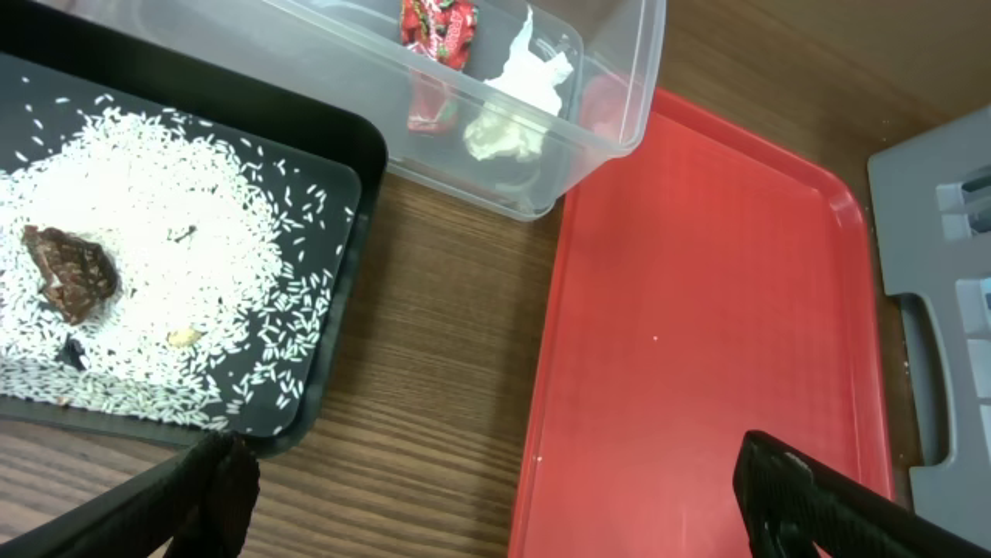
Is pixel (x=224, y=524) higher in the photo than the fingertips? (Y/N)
N.
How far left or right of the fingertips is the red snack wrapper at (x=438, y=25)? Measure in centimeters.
left 4.0
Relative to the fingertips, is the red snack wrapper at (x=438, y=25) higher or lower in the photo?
Higher.
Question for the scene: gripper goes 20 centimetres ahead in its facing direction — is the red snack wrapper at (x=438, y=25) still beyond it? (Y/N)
Y.
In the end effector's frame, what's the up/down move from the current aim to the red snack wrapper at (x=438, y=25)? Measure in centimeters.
up 7.8
